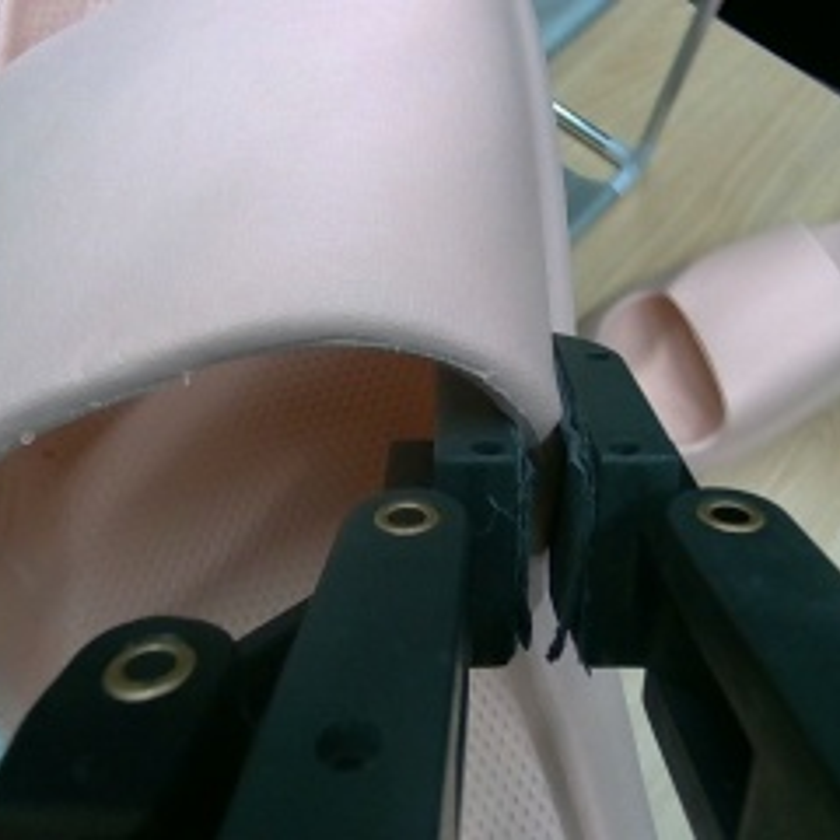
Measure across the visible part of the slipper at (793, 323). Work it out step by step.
True size: about 9.2 cm
Edge pixels: (750, 238), (832, 401)
Size in the image = sqrt((832 - 750)^2 + (401 - 238)^2) = 182 px
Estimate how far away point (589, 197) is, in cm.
45.0
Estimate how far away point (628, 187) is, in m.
0.46
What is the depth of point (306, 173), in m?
0.10
